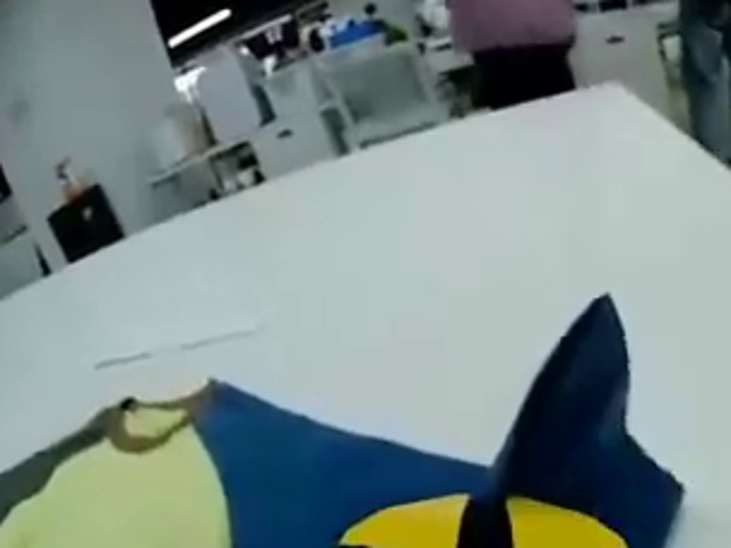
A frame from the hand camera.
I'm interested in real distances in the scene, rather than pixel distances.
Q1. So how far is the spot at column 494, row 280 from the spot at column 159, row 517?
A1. It's about 30cm.

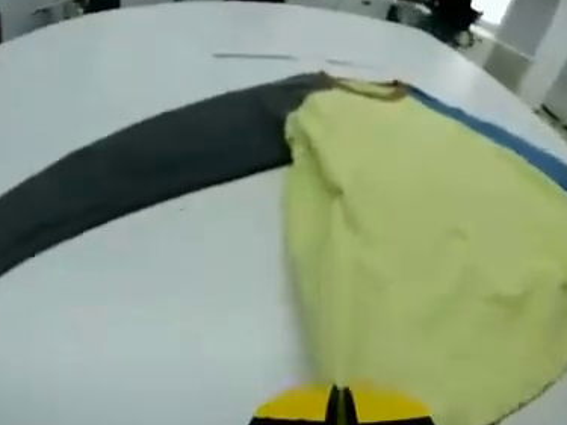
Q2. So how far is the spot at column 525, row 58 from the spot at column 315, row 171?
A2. It's about 406cm.

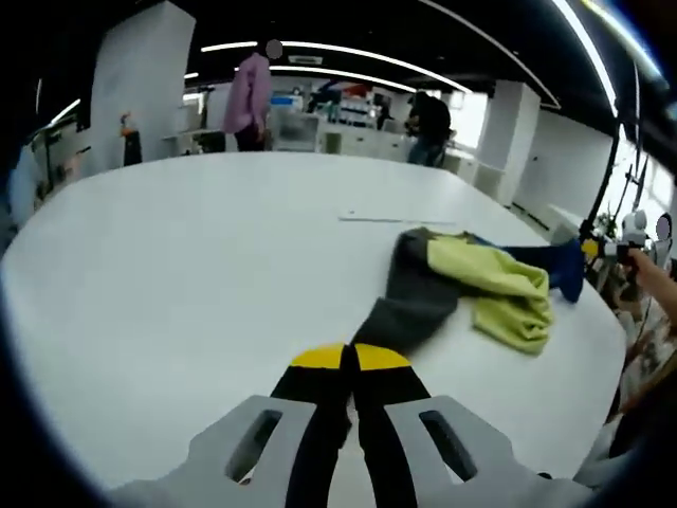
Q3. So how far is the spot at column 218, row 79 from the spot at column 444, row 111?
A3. It's about 549cm.

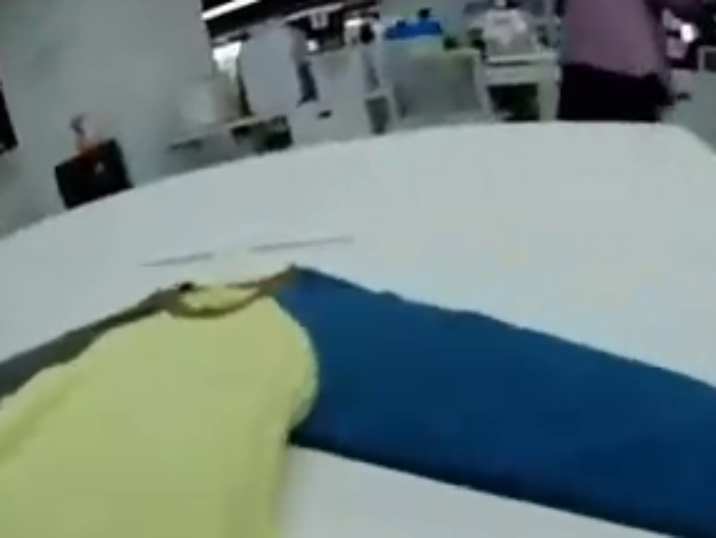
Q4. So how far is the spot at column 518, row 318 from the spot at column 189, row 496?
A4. It's about 22cm.

